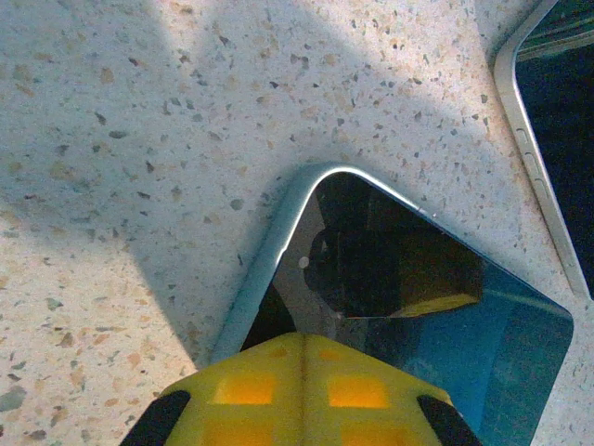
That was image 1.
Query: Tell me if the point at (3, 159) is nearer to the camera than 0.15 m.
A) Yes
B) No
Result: A
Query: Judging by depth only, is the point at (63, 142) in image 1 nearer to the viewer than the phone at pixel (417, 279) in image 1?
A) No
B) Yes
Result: B
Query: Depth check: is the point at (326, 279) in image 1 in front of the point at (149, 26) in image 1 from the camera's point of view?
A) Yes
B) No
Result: B
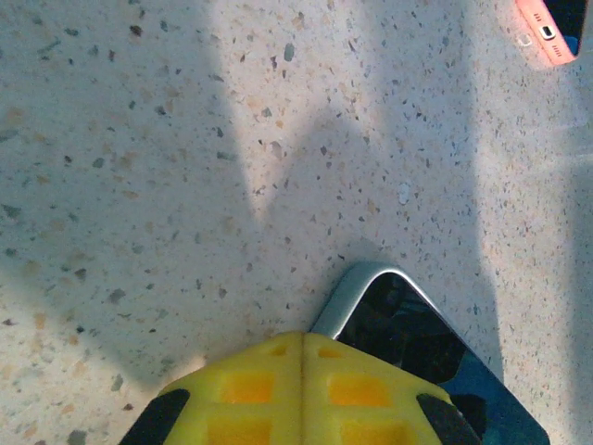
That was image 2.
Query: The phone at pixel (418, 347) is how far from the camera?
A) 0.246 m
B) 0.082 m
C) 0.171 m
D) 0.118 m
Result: D
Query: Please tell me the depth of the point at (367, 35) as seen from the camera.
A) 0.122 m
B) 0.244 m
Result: A
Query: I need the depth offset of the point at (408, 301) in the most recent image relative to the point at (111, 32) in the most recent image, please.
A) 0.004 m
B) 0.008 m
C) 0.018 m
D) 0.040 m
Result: D
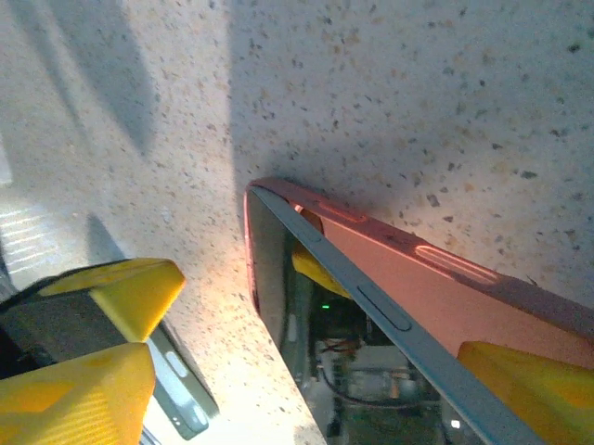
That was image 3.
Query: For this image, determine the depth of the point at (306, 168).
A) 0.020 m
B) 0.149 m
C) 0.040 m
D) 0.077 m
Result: B
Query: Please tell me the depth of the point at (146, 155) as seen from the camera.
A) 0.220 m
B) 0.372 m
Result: A
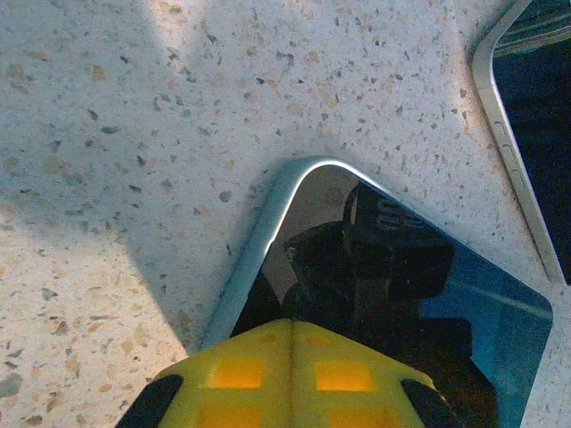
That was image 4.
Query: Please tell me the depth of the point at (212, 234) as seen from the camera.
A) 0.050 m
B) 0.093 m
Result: B
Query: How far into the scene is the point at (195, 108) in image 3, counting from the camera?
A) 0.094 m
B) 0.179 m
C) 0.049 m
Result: B
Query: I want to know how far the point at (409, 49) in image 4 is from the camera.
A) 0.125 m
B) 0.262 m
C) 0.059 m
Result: A
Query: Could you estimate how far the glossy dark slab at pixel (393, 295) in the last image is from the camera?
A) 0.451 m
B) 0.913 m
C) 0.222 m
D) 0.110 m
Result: D
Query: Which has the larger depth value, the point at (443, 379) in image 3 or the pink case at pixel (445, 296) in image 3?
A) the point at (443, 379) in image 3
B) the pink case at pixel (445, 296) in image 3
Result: B
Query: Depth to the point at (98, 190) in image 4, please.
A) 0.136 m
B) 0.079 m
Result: B
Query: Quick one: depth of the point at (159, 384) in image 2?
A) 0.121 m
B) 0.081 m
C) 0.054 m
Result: B
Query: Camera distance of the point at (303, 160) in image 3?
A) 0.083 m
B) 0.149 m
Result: B
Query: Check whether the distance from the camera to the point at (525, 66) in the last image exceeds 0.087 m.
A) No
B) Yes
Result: B
